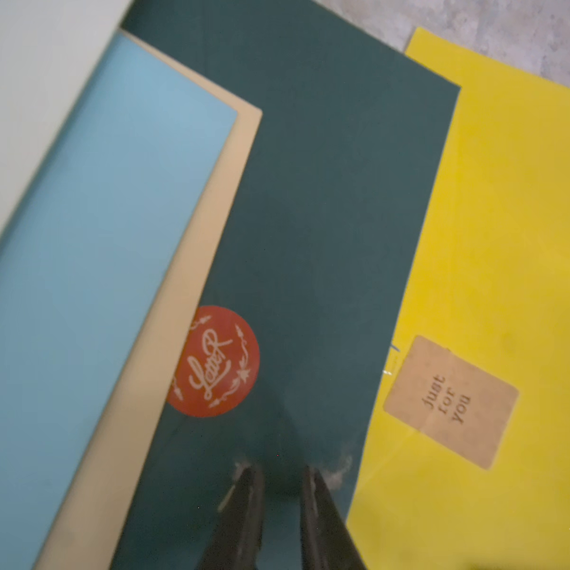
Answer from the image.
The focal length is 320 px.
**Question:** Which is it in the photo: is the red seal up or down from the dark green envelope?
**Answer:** down

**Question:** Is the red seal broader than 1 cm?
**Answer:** yes

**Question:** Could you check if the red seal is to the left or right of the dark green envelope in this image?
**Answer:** left

